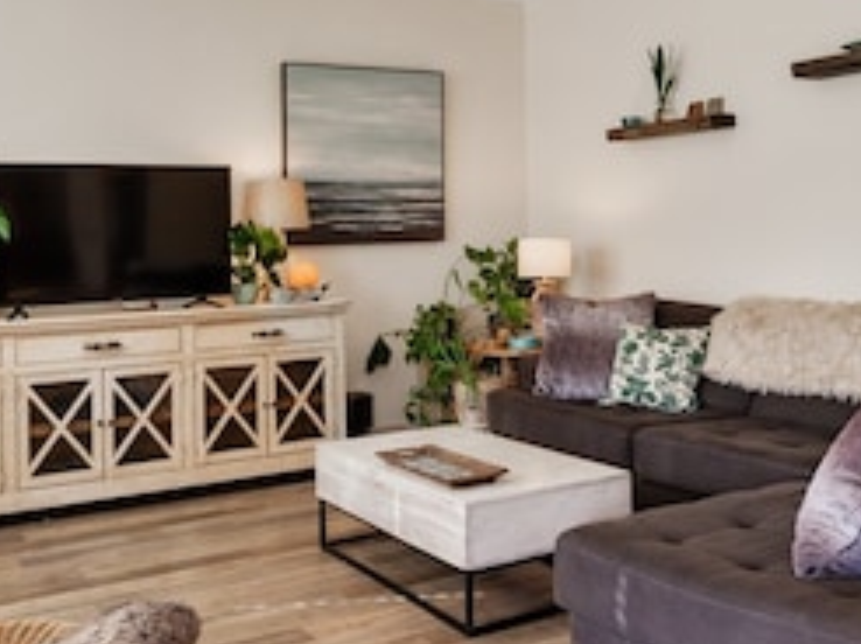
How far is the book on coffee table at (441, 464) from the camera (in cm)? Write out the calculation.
Edges: (384, 451), (493, 482)
Physical size ≈ 34.7 cm
Size in the image = √((493 - 384)² + (482 - 451)²) = 113 px
Focal length ≈ 1020 px
Depth = focal length × physical size / size in the image = 1020 × 34.7 / 113 = 313.2 cm
